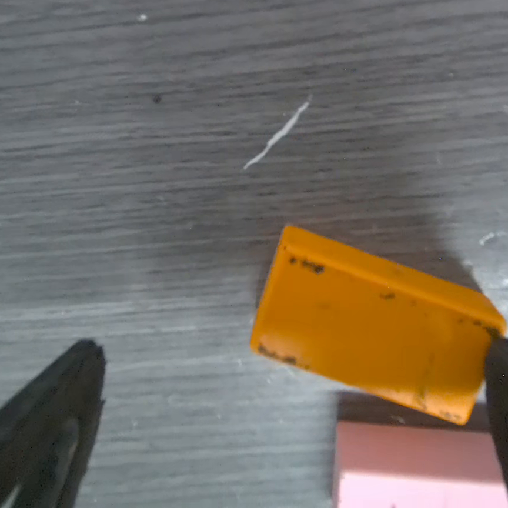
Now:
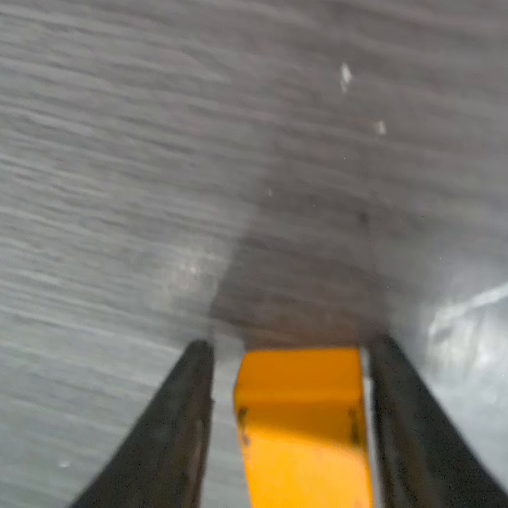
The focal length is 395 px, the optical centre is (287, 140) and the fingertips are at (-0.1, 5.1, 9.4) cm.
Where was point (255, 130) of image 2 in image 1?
[48, 52]
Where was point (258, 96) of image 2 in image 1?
[41, 22]
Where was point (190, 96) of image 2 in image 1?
out of view
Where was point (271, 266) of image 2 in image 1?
[101, 168]
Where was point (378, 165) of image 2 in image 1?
[152, 49]
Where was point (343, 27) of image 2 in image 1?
out of view
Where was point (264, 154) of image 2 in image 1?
[62, 70]
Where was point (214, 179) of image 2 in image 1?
[30, 106]
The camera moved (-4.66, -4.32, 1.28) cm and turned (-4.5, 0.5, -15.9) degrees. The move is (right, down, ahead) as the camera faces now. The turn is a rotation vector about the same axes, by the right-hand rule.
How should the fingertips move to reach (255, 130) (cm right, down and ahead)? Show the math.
Same point in image 1: (48, 52)
Lens distortion: small
Corrected for the turn = (48, 52) rotated by (4.5, -0.5, 15.9) degrees = (75, -47)
Shift in x = 75 - 255 = -180 px
Pixels from centre = 75 - 287 = -212 px
Depth = (focal length × move right - pixels from centre × move ahead) / shift = (395 × (-4.66) - (-212) × 1.28) / (-180) = (-1840.7 - (-271.36)) / (-180) = -1569.34 / (-180) = 8.7 cm
Right of the camera = (x - centre x) × depth / focal length = (255 - 287) × 8.7 / 395 = -0.7 cm
Down from the camera = (y - centre y) × depth / focal length = (130 - 140) × 8.7 / 395 = -0.2 cm
From the fingertips = (right, down, depth) - fingertips = (-0.7, -0.2, 8.7) - (-0.1, 5.1, 9.4) = (-0.6, -5.3, -0.7) cm
Would closing now pinch that exact spot? no
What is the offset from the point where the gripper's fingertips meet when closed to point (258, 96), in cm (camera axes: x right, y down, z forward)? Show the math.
Same point in image 1: (41, 22)
Lens distortion: small
Corrected for the turn = (41, 22) rotated by (4.5, -0.5, 15.9) degrees = (76, -80)
Shift in x = 76 - 258 = -182 px
Pixels from centre = 76 - 287 = -211 px
Depth = (focal length × move right - pixels from centre × move ahead) / shift = (395 × (-4.66) - (-211) × 1.28) / (-182) = (-1840.7 - (-270.08)) / (-182) = -1570.62 / (-182) = 8.6 cm
Right of the camera = (x - centre x) × depth / focal length = (258 - 287) × 8.6 / 395 = -0.6 cm
Down from the camera = (y - centre y) × depth / focal length = (96 - 140) × 8.6 / 395 = -1.0 cm
From the fingertips = (right, down, depth) - fingertips = (-0.6, -1.0, 8.6) - (-0.1, 5.1, 9.4) = (-0.5, -6.1, -0.8) cm
Would closing now pinch that exact spot? no
